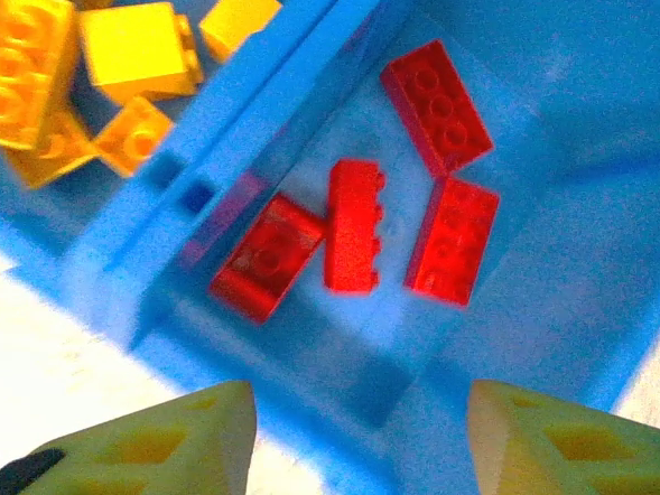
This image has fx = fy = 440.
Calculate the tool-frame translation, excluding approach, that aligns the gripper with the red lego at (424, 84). right: 34mm, then up: 44mm
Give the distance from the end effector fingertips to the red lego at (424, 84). approximately 182mm
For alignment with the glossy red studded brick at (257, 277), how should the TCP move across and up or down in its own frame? left: 49mm, then down: 38mm
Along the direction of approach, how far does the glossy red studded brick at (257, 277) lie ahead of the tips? approximately 114mm
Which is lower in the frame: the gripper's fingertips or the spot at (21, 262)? the gripper's fingertips
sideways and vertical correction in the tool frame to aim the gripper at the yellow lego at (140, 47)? left: 95mm, then up: 64mm
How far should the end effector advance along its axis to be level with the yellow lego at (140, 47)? approximately 138mm
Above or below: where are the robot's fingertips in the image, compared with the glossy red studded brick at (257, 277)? below
